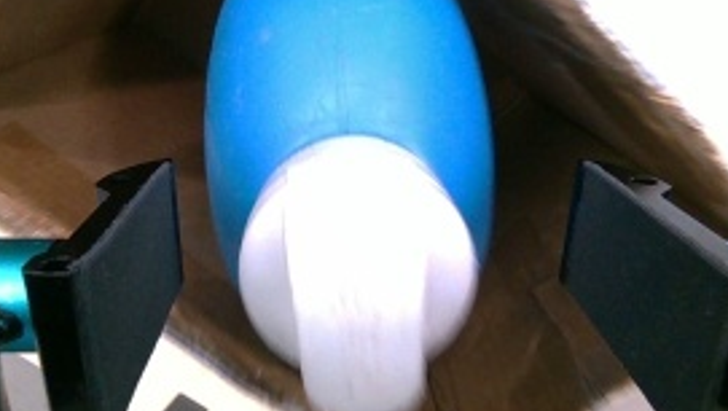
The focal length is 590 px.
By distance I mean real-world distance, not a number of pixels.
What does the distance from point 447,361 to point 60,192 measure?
98 millimetres

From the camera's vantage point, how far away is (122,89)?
0.178 metres

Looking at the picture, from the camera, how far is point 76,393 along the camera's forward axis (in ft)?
0.230

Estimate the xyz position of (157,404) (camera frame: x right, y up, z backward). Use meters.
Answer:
(-0.127, -0.122, -0.352)

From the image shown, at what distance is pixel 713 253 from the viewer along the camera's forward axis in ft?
0.246

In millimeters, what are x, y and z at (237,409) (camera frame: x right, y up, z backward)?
(-77, -124, -353)

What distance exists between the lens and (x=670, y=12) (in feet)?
0.863

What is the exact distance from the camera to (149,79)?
204 mm

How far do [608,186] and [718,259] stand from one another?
2.3cm

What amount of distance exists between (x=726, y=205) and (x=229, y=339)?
98mm

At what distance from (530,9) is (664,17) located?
0.192 metres

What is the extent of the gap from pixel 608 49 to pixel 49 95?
128 millimetres

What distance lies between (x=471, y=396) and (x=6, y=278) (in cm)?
10.6

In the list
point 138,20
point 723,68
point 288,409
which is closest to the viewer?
point 288,409

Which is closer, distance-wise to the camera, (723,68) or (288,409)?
(288,409)

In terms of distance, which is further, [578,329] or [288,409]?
[578,329]

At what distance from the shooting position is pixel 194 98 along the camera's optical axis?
225 mm

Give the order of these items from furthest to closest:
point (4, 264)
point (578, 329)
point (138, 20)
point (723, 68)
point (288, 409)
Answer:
1. point (723, 68)
2. point (138, 20)
3. point (578, 329)
4. point (288, 409)
5. point (4, 264)

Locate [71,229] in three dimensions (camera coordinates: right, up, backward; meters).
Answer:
(-0.058, -0.005, -0.112)

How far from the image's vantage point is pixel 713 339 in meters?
0.075

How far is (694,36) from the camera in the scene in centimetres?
26.8

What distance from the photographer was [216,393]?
1.143ft
